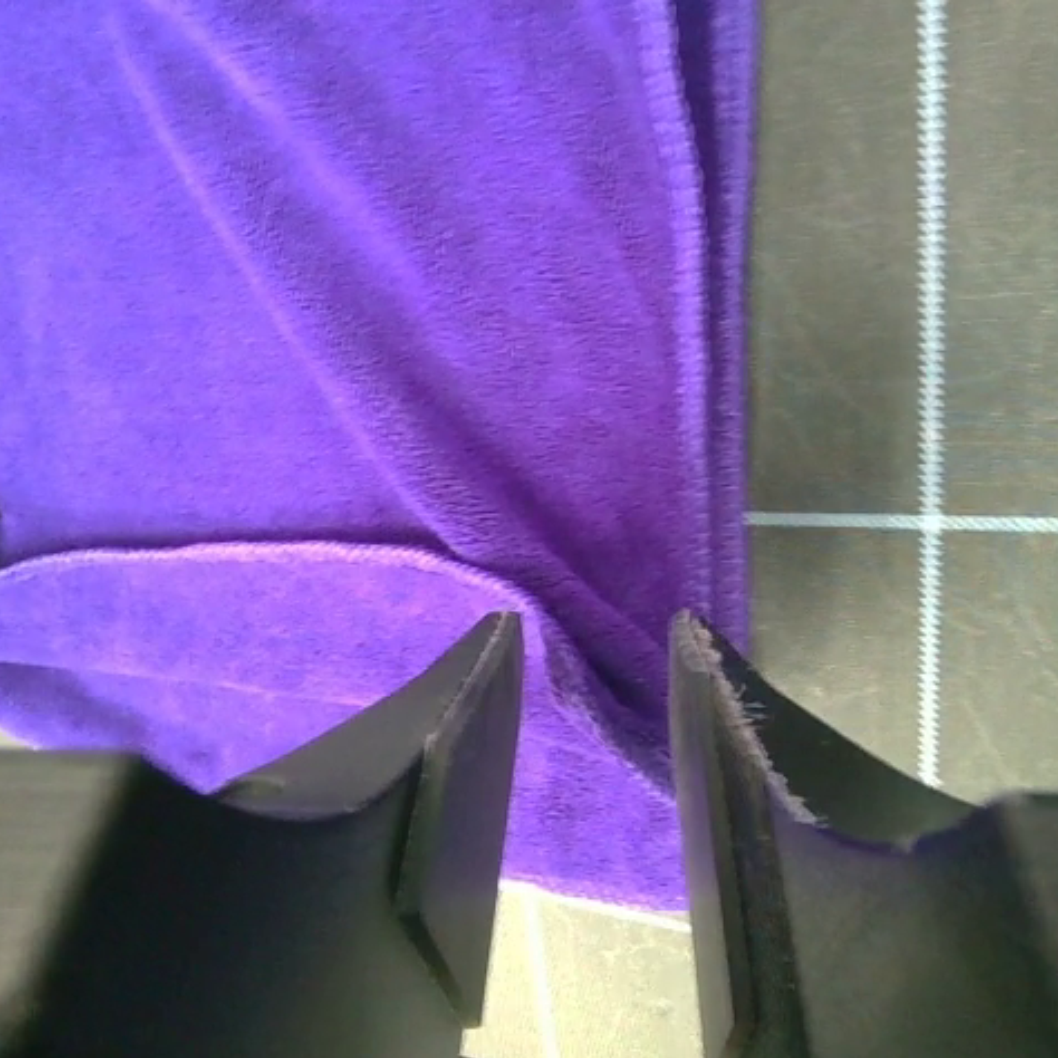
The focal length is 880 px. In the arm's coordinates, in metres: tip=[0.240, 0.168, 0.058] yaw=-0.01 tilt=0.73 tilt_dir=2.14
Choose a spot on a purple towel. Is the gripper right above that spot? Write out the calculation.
Purple towel: at (320, 318)
Going straight down, the gripper lands at: (679, 573)
Error right in the image ≈ -0.082 m
Error up in the image ≈ 0.051 m
Image right, in the arm's axes = (cos(yaw), sin(yaw)) = (cos(-0.01), sin(-0.01)) = (1.000, -0.010)
Image up, in the arm's axes = (-sin(yaw), cos(yaw)) = (0.010, 1.000)
Move = error right × image right + error up × image up = -0.082 × (1.000, -0.010) + 0.051 × (0.010, 1.000) = (-0.081, 0.052) m
Target = tip + move = (0.240, 0.168) + (-0.081, 0.052) = (0.159, 0.220) m
Length of the move = √((-0.081)² + 0.052²) = 0.096 m
Lined up (within 0.02 m)? 0.096 ≥ 0.02, so no
